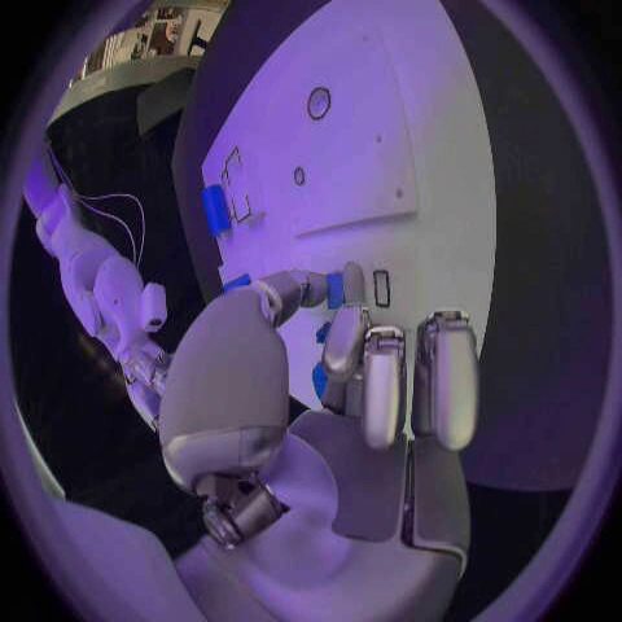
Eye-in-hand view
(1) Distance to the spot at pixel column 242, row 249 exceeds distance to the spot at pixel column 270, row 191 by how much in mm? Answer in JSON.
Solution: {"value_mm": 68}
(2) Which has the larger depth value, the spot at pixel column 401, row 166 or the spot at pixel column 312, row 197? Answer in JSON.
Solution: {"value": "spot at pixel column 312, row 197"}
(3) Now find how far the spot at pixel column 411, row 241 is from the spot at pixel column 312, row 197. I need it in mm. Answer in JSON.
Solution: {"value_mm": 82}
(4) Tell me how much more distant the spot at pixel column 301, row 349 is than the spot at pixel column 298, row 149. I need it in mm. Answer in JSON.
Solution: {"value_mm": 99}
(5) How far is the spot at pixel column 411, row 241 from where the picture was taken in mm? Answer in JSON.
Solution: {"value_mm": 103}
